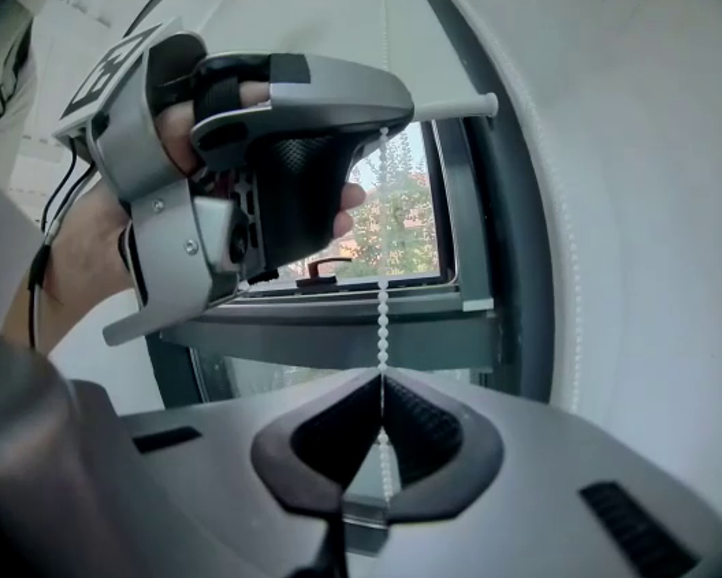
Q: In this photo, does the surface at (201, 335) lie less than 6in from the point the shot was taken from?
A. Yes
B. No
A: B.
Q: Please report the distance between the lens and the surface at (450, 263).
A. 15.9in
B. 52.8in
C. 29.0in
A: A.
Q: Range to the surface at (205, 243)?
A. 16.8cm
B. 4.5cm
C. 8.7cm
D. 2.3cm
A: C.
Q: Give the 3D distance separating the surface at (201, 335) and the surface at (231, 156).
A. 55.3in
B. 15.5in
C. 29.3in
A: B.
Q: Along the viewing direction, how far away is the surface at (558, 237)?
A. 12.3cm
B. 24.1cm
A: A.
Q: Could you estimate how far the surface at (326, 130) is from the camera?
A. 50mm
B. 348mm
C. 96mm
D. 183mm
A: C.
